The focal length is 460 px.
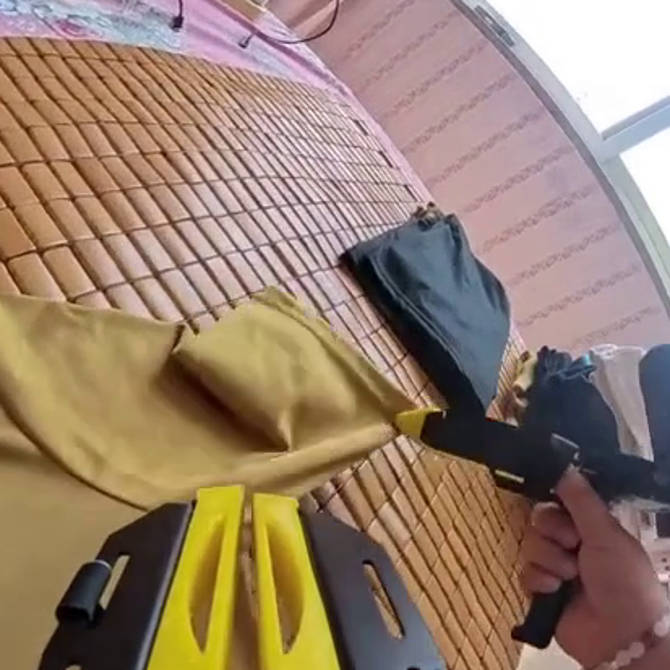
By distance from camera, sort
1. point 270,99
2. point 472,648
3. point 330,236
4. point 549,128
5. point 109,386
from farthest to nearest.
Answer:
point 549,128 > point 270,99 > point 330,236 > point 472,648 > point 109,386

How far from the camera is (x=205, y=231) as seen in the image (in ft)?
1.155

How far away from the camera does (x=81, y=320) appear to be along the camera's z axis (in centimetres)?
22.9

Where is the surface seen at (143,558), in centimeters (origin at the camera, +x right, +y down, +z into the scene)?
(-3.9, 4.4, 7.9)

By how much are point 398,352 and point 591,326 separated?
1098mm

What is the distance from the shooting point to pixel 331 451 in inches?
10.59

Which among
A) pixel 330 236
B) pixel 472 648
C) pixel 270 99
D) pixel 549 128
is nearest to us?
pixel 472 648

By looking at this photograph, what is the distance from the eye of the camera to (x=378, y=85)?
1340mm

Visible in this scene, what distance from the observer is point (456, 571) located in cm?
36.7

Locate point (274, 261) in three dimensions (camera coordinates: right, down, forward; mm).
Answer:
(-49, -63, 395)

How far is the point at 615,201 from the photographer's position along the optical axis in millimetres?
1179

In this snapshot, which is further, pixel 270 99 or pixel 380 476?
pixel 270 99

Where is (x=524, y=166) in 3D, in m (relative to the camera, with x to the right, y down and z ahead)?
(0.534, -0.500, 1.259)

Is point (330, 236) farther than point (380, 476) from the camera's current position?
Yes

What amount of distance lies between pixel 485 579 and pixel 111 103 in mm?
564

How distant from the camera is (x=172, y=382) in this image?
25.2cm

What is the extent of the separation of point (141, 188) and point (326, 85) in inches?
25.25

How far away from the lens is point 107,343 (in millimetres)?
234

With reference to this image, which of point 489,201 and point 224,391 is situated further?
point 489,201

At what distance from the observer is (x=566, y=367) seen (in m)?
0.599

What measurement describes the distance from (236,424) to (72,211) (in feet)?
0.574

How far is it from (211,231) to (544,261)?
1205 millimetres

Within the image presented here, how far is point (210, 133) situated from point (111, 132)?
0.117 metres
